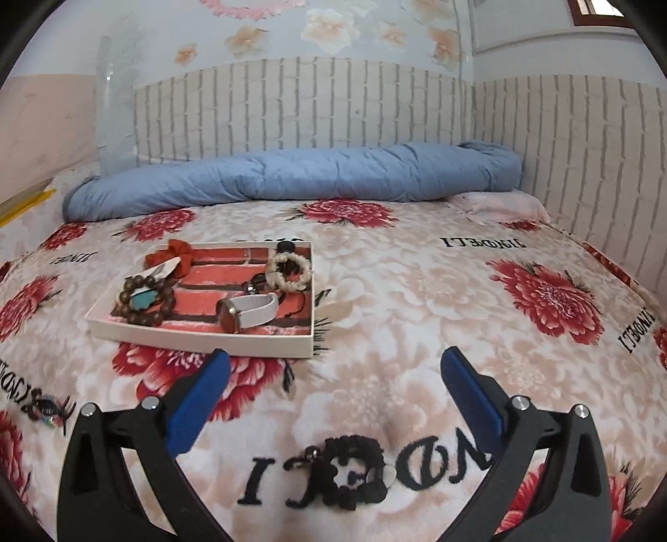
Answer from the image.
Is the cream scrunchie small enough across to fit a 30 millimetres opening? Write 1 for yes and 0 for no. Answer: 0
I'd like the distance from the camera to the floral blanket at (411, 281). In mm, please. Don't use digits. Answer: Three hundred ninety-eight millimetres.
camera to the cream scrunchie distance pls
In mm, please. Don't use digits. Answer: Three hundred fifty-eight millimetres.
